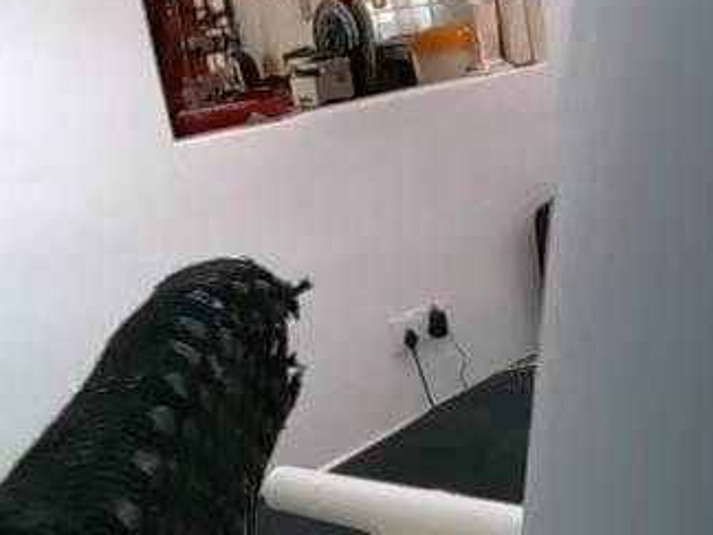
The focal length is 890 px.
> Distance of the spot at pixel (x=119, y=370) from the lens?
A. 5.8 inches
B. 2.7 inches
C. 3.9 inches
B. 2.7 inches
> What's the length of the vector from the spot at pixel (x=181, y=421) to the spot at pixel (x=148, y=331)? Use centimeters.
0.7 centimeters
